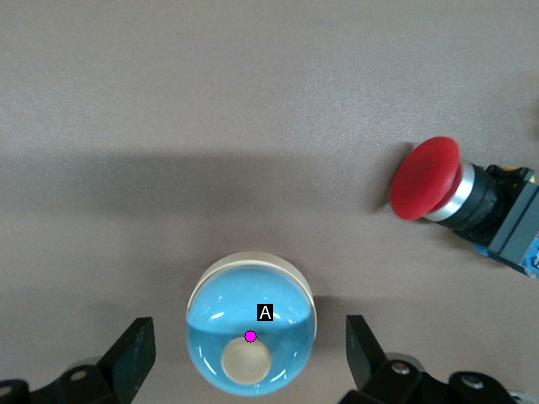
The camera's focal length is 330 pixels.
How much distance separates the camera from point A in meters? 0.131
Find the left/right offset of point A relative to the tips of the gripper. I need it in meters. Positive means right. 0.002
